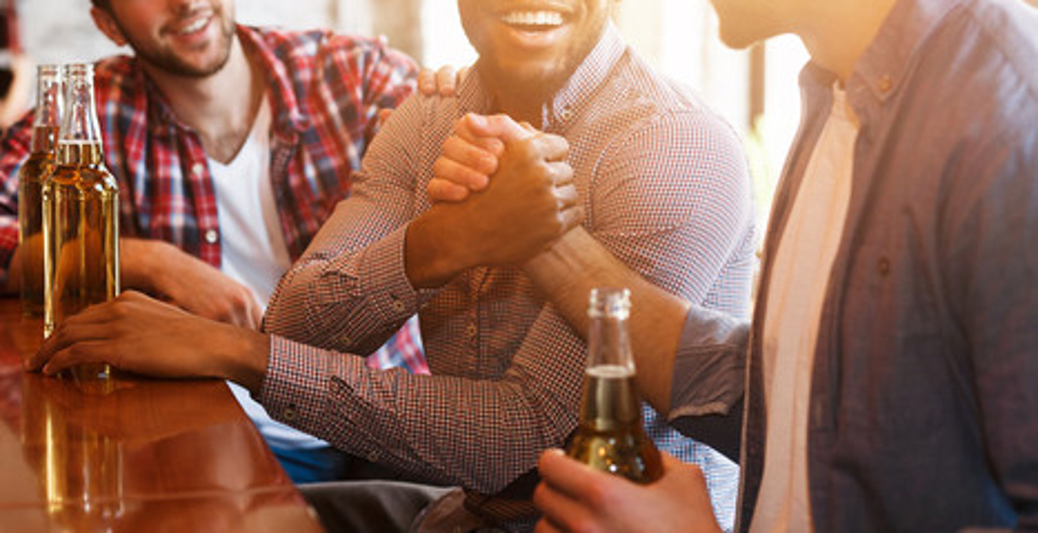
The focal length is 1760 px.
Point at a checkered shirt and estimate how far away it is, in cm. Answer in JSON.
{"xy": [498, 312], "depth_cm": 143.3}
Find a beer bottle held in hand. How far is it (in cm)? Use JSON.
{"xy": [81, 214], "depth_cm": 136.9}
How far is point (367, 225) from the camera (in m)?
1.511
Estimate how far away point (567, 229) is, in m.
1.345
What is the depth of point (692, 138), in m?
1.383
